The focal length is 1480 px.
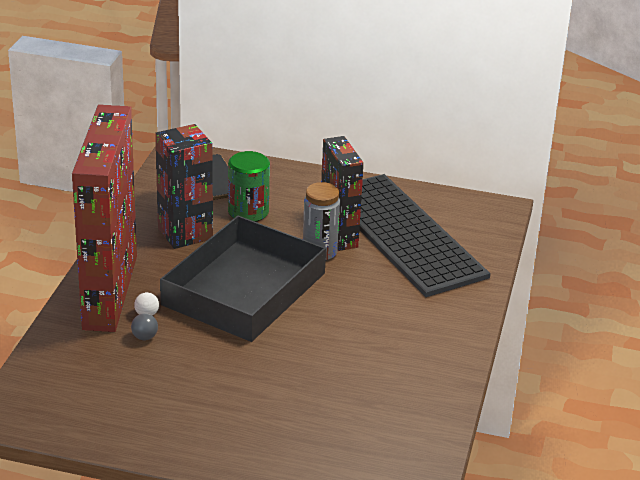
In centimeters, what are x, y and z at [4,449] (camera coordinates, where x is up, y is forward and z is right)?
(-30.5, 215.9, -45.9)

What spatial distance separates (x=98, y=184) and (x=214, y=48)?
776 mm

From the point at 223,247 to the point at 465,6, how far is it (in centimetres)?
65.0

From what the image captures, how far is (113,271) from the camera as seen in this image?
91.56 inches

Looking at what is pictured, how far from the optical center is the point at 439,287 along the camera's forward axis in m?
2.498

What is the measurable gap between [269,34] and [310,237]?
53.1 centimetres

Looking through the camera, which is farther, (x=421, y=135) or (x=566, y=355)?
(x=566, y=355)

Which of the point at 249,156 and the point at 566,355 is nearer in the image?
the point at 249,156

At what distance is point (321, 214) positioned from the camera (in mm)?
2510

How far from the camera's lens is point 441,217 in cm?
270.2

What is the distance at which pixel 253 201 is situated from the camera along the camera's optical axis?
2.635m

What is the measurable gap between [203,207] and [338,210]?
236 millimetres

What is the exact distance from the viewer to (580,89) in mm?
4660

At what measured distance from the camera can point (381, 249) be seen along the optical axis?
8.512 feet

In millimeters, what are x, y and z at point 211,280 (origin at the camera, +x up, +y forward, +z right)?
(-68, 2507, -183)

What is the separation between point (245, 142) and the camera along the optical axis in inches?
119.56

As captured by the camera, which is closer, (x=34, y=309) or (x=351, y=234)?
(x=351, y=234)
